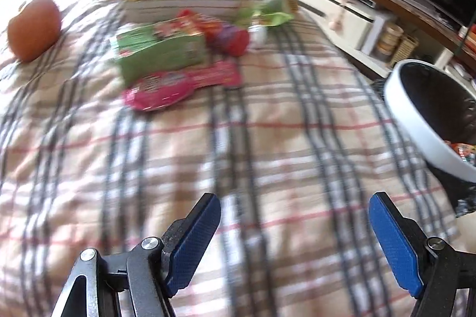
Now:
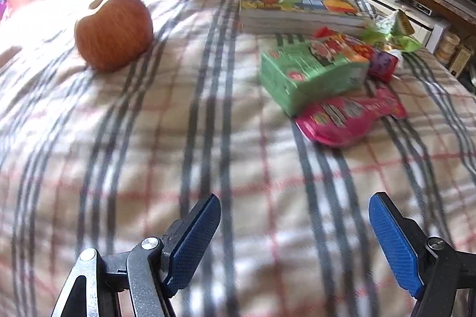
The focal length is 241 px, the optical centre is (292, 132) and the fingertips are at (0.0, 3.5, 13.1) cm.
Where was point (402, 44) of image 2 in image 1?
[269, 19]
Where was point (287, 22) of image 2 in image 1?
[163, 9]
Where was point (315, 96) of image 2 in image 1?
[147, 70]
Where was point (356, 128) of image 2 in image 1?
[168, 95]
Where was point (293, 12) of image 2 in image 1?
[170, 0]
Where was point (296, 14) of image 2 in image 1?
[172, 2]
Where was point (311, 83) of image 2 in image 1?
[138, 57]
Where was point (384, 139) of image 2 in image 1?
[199, 106]
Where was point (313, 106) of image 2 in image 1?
[142, 78]
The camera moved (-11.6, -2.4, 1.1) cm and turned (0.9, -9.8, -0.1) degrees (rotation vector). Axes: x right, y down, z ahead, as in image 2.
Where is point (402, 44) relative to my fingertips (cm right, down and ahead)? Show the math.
In image 1: (269, 19)
Lens distortion: too large to triangulate
Depth by eye: about 25.8 cm
Right of the camera: about 13.4 cm
Down from the camera: about -10.8 cm
Offset = (right, down, depth) - fingertips = (13.4, -10.8, 25.8) - (0.0, 3.5, 13.1) = (13.4, -14.3, 12.7) cm
Would closing now pinch that exact spot? no
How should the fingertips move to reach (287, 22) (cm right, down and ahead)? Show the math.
In image 1: (163, 9)
Lens distortion: too large to triangulate
Depth by eye: about 26.3 cm
Right of the camera: about -0.6 cm
Down from the camera: about -13.0 cm
Offset = (right, down, depth) - fingertips = (-0.6, -13.0, 26.3) - (0.0, 3.5, 13.1) = (-0.6, -16.5, 13.2) cm
Would closing now pinch that exact spot? no
